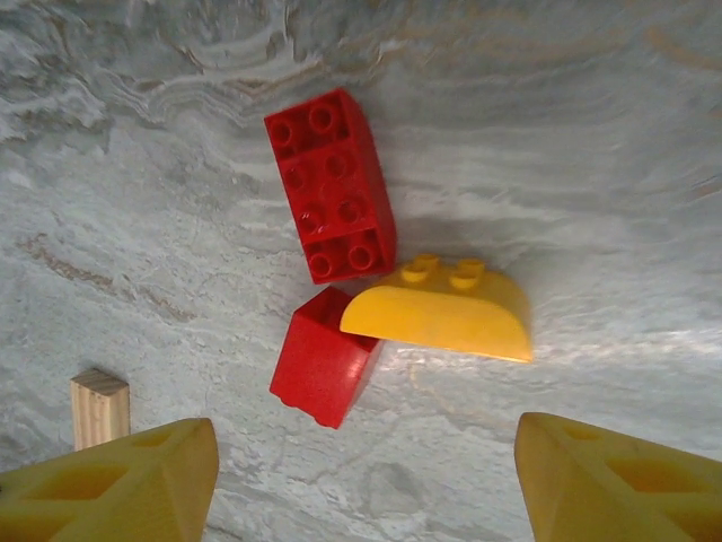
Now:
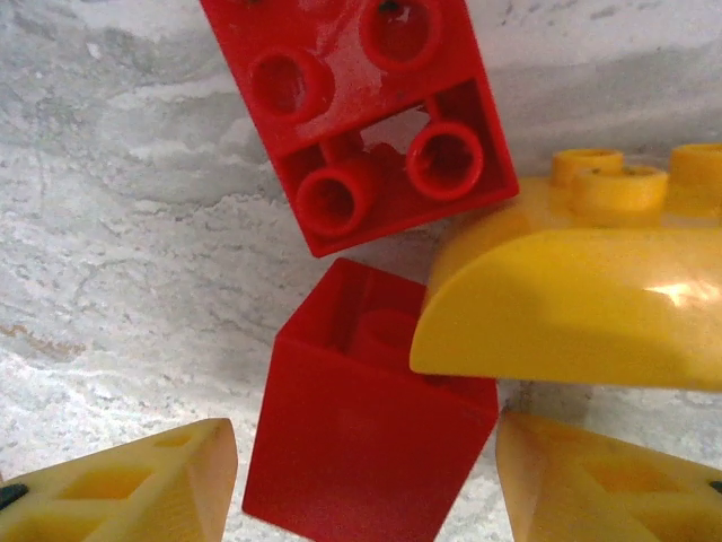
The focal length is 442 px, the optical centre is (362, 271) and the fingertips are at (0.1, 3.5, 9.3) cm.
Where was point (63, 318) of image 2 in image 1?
[189, 298]
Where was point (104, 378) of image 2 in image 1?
[202, 334]
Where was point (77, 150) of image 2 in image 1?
[216, 220]
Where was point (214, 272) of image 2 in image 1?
[270, 285]
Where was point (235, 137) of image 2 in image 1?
[290, 226]
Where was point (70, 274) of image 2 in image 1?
[198, 277]
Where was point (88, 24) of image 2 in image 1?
[234, 170]
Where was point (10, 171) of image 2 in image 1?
[182, 224]
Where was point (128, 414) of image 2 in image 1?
[211, 356]
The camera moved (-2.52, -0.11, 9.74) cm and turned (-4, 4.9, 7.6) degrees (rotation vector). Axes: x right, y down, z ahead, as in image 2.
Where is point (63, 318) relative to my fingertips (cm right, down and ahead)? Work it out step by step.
Match in image 1: (189, 298)
Lens distortion: small
Corrected for the turn = (189, 298) rotated by (4, -4.9, -7.6) degrees = (148, 294)
Shift in x = 148 - 63 = 85 px
Pixels from centre = 148 - 362 = -214 px
Depth = (focal length × move right - pixels from centre × move ahead) / shift = (442 × (-2.52) - (-214) × 9.74) / 85 = (-1113.84 - (-2084.36)) / 85 = 970.52 / 85 = 11.4 cm
Right of the camera = (x - centre x) × depth / focal length = (63 - 362) × 11.4 / 442 = -7.7 cm
Down from the camera = (y - centre y) × depth / focal length = (318 - 271) × 11.4 / 442 = 1.2 cm
From the fingertips = (right, down, depth) - fingertips = (-7.7, 1.2, 11.4) - (0.1, 3.5, 9.3) = (-7.8, -2.3, 2.1) cm
If I closed now, would that point be between the fingertips? no
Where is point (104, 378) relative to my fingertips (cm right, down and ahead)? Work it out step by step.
Match in image 1: (202, 334)
Lens distortion: small
Corrected for the turn = (202, 334) rotated by (4, -4.9, -7.6) degrees = (168, 328)
Shift in x = 168 - 104 = 64 px
Pixels from centre = 168 - 362 = -194 px
Depth = (focal length × move right - pixels from centre × move ahead) / shift = (442 × (-2.52) - (-194) × 9.74) / 64 = (-1113.84 - (-1889.56)) / 64 = 775.72 / 64 = 12.1 cm
Right of the camera = (x - centre x) × depth / focal length = (104 - 362) × 12.1 / 442 = -7.1 cm
Down from the camera = (y - centre y) × depth / focal length = (378 - 271) × 12.1 / 442 = 2.9 cm
From the fingertips = (right, down, depth) - fingertips = (-7.1, 2.9, 12.1) - (0.1, 3.5, 9.3) = (-7.2, -0.6, 2.8) cm
If I closed now, would that point be between the fingertips? no
